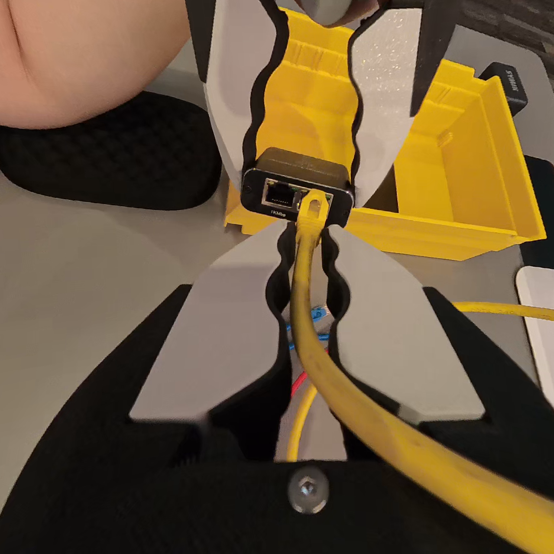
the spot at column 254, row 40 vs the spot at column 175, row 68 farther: the spot at column 175, row 68
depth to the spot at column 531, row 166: 48 cm
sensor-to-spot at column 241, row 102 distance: 15 cm
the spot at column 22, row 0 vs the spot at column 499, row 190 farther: the spot at column 499, row 190
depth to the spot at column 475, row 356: 7 cm
